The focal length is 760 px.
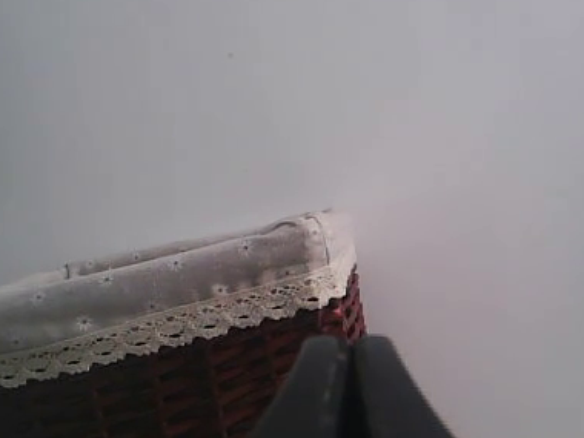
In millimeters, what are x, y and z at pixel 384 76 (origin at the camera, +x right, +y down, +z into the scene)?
(87, -134, 702)

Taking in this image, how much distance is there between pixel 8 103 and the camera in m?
0.77

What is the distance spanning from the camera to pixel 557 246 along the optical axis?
695 mm

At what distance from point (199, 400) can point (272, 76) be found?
328 millimetres

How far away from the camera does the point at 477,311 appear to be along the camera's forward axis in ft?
2.35

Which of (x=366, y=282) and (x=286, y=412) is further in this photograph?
(x=366, y=282)

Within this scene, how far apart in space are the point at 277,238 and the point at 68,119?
352 millimetres

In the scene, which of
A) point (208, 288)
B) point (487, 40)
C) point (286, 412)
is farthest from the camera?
point (487, 40)

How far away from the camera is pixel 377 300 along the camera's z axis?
2.399 feet

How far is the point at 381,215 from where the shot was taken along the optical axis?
720 mm

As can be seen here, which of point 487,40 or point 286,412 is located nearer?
point 286,412

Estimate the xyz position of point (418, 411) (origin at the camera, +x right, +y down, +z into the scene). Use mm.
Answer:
(15, 23, 92)

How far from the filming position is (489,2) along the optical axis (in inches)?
26.64

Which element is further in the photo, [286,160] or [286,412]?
[286,160]

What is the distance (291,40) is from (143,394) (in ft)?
1.17

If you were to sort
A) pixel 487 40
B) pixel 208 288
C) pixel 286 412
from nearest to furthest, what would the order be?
pixel 286 412, pixel 208 288, pixel 487 40

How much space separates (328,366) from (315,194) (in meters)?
0.63

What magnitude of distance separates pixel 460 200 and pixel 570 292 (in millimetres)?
134

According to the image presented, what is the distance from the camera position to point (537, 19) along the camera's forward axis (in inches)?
26.44

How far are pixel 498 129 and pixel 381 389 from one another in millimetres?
629

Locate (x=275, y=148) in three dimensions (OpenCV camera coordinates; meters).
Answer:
(-0.015, -0.068, 0.729)

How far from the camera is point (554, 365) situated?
2.330ft

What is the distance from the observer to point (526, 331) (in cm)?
71.0
